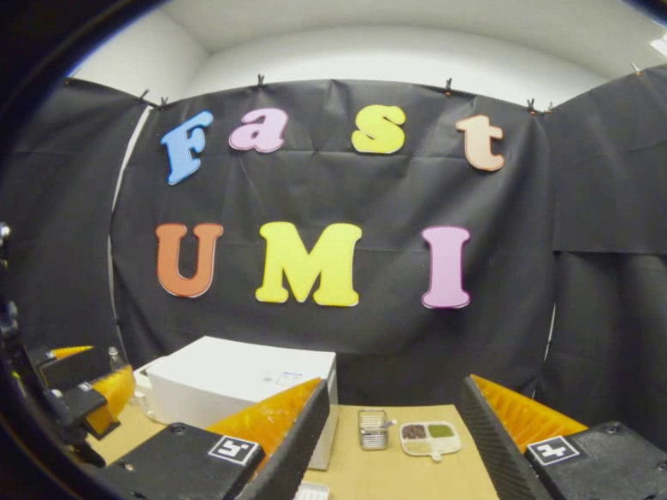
> Tell me the distance between the camera and point <523, 365>. Roughly is fine.
0.78 meters.
> Report the depth value at point <302, 226>. Roughly is fine.
0.97 meters.
> Quick one: depth of point <349, 218>? Roughly is fine.
0.96 meters.
> Could you check which is nearer to the camera, point <368, 119> or point <612, 342>?
Point <612, 342>.
> Is the separation between point <380, 241> and the camera under 1.5 meters? Yes or no?
Yes.
> distance camera point <514, 271>
Roughly is fine.
0.84 meters.
> What's the distance between point <302, 226> and point <514, 271>? Roughly is fine.
0.80 meters.
